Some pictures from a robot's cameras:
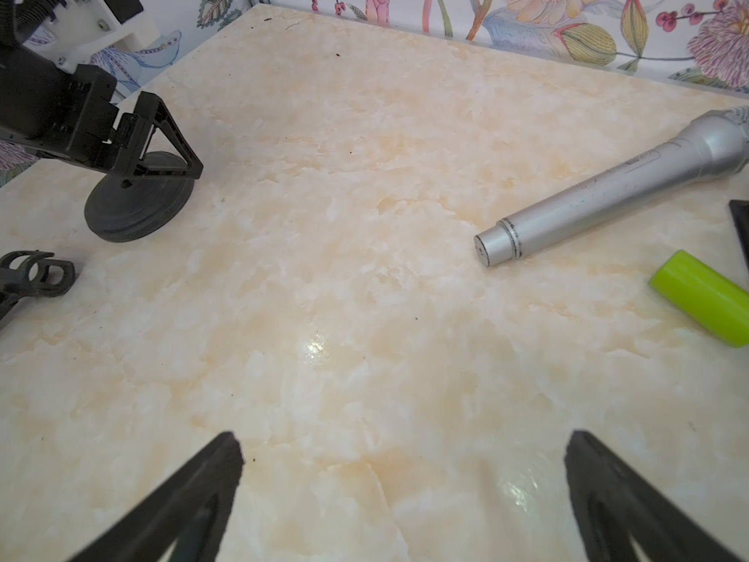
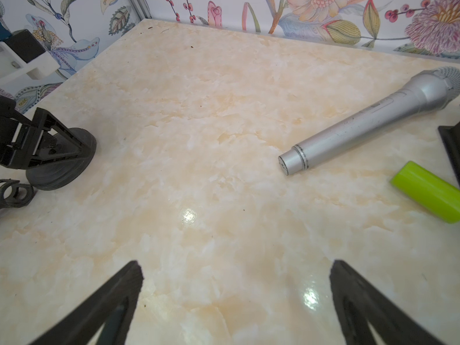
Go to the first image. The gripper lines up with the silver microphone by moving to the right.
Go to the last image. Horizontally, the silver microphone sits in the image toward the right.
